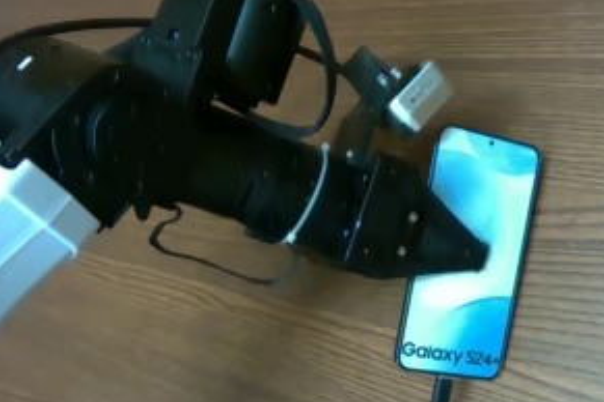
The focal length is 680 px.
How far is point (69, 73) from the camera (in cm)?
26.5
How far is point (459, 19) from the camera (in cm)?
50.9
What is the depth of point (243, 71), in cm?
32.9
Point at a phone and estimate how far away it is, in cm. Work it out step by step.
Position in the image: (486, 166)
Endpoints: (446, 373), (493, 135)
Size in pixels = √((493 - 446)² + (373 - 135)²) = 243 px
Real size ≈ 16.4 cm
Distance = focal length × real size / size in pixels = 680 × 16.4 / 243 = 45.9 cm
